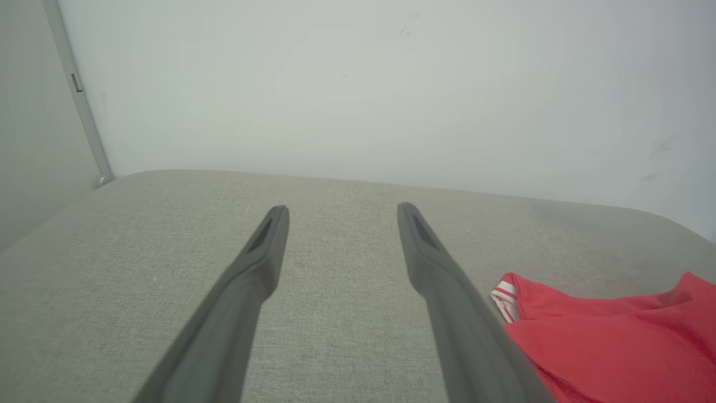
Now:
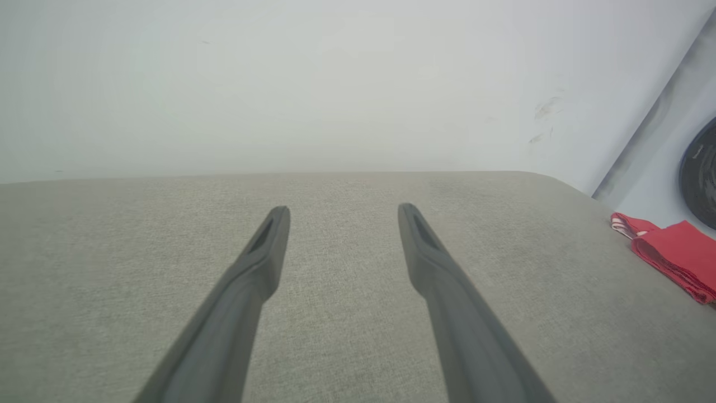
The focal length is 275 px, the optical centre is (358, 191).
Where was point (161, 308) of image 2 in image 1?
[334, 265]
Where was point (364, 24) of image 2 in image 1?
[478, 62]
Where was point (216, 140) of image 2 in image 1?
[340, 154]
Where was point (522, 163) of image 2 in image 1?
[632, 200]
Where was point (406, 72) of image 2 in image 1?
[514, 103]
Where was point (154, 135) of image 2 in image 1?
[296, 146]
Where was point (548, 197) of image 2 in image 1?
[661, 236]
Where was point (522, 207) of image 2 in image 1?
[631, 241]
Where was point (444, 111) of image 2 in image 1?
[548, 141]
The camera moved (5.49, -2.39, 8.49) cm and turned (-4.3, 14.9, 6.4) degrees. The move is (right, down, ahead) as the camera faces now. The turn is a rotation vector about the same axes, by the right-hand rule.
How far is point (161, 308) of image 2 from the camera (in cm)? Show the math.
In image 1: (334, 265)
Lens distortion: small
Corrected for the turn = (334, 265) rotated by (4.3, -14.9, -6.4) degrees = (268, 253)
Shift in x = 268 − 161 = 107 px
Pixels from centre = 268 − 358 = -90 px
Depth = (focal length × move right − pixels from centre × move ahead) ÷ shift = (275 × 5.49 − (-90) × 8.49) ÷ 107 = (1509.75 − (-764.1)) ÷ 107 = 2273.85 ÷ 107 = 21.3 cm
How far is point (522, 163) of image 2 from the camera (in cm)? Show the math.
In image 1: (632, 200)
Lens distortion: too large to triangulate
Estimated depth ≈ 83.5 cm
